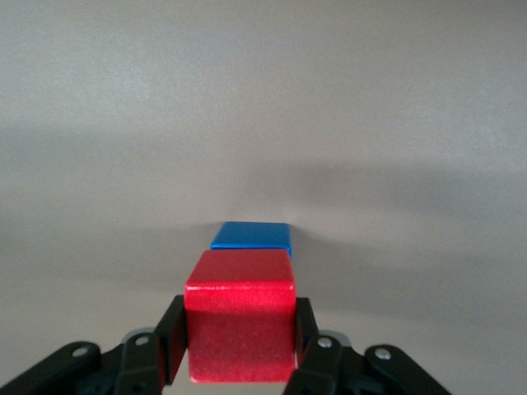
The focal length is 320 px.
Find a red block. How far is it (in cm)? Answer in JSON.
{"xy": [240, 316], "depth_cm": 14.0}
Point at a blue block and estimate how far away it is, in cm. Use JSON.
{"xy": [253, 237], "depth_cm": 20.2}
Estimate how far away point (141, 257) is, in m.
0.243
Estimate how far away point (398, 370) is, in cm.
9.9
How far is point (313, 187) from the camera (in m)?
0.227
